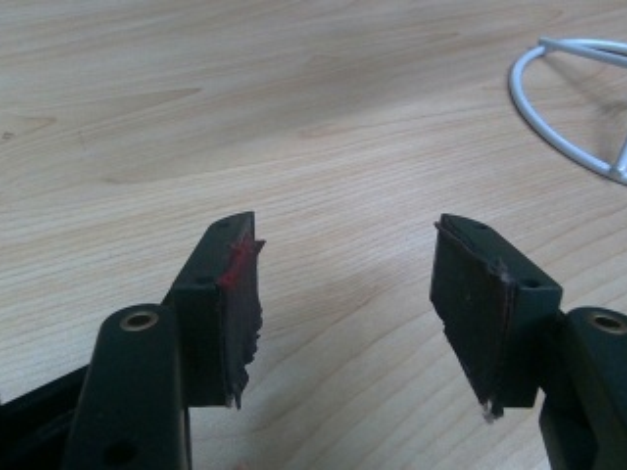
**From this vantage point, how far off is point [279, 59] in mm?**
249

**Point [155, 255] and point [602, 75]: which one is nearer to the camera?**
point [155, 255]

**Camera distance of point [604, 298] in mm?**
167

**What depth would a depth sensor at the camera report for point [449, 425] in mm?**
133

